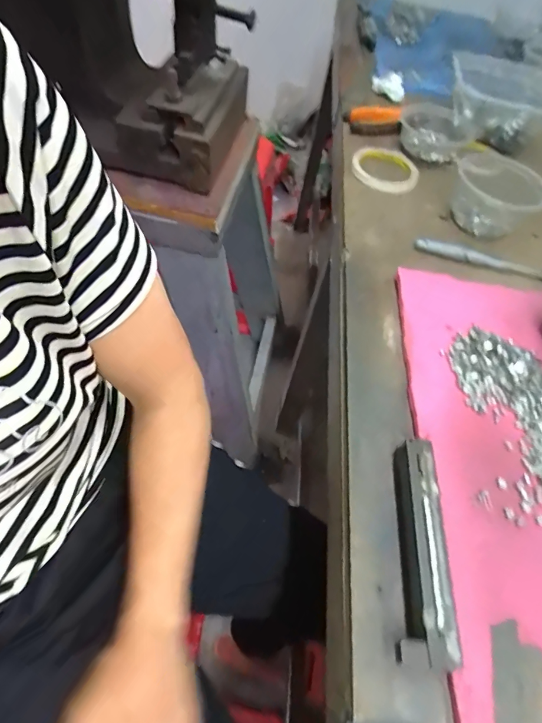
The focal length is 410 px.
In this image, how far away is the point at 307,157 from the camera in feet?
5.04

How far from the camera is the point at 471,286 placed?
455 mm

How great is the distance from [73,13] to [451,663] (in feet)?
2.30

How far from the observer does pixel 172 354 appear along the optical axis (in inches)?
12.88

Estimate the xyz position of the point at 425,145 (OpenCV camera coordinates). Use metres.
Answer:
(0.231, -0.322, 0.608)

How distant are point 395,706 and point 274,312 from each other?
90.1cm

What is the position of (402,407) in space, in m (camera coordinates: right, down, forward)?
(0.122, 0.043, 0.380)

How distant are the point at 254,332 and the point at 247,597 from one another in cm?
71.3

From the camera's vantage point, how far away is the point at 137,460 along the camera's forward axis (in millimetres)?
353

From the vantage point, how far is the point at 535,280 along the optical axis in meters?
0.49

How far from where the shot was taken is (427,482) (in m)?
0.31

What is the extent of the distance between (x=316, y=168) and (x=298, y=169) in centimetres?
9.6

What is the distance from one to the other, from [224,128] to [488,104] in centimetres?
42.1

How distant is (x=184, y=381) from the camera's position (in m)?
0.34

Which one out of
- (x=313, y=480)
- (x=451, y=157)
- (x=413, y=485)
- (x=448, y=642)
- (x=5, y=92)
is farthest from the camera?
(x=313, y=480)

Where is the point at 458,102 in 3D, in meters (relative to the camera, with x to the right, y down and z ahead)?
(0.294, -0.405, 0.638)

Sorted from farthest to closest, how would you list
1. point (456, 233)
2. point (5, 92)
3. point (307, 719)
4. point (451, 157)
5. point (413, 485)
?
1. point (307, 719)
2. point (451, 157)
3. point (456, 233)
4. point (413, 485)
5. point (5, 92)

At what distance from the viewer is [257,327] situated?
3.610 feet

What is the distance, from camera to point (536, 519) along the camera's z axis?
321 mm

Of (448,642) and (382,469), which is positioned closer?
(448,642)

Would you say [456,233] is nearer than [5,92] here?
No

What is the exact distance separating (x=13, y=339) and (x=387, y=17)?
112.5 centimetres

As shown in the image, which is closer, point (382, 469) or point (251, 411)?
point (382, 469)
